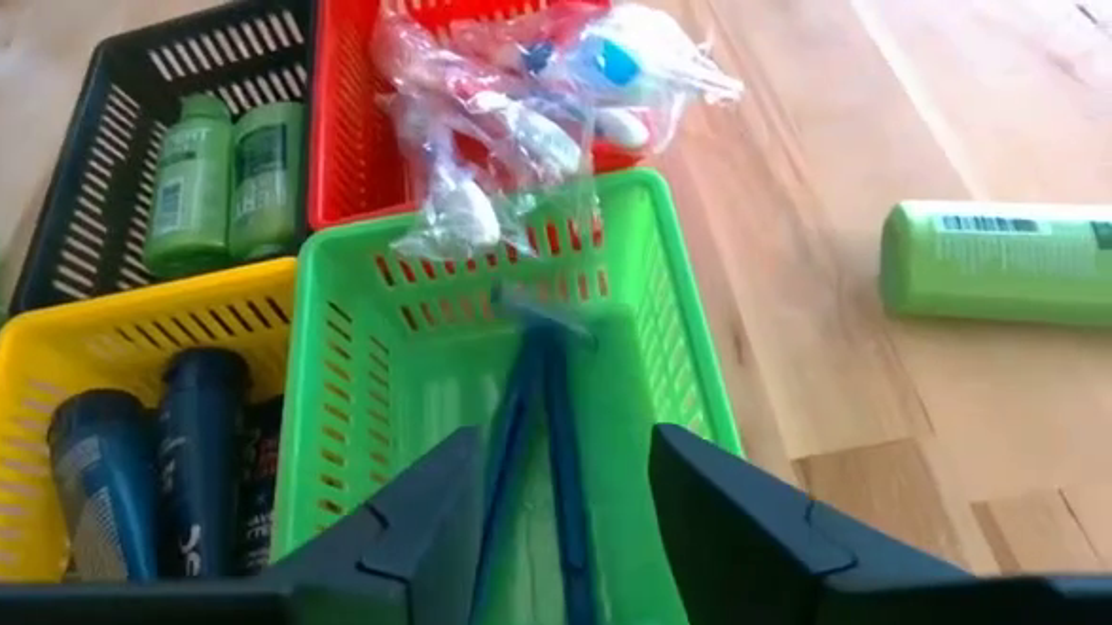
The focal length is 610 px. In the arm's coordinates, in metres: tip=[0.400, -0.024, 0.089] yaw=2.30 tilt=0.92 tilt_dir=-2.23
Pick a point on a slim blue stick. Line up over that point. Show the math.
Slim blue stick: pixel (571, 497)
Spot straight below the gripper: (620, 549)
Gap right in the image ≈ -0.014 m
Gap up in the image ≈ 0.015 m
Image right, in the arm's axes = (cos(yaw), sin(yaw)) = (cos(2.30), sin(2.30)) = (-0.666, 0.746)
Image up, in the arm's axes = (-sin(yaw), cos(yaw)) = (-0.746, -0.666)
Move = gap right × image right + gap up × image up = -0.014 × (-0.666, 0.746) + 0.015 × (-0.746, -0.666) = (-0.002, -0.020) m
Target = tip + move = (0.400, -0.024) + (-0.002, -0.020) = (0.398, -0.044) m
Distance to move = √((-0.002)² + (-0.020)²) = 0.02010 m
Lined up to begin with (within 0.02 m)? 0.02010 ≥ 0.02, so no
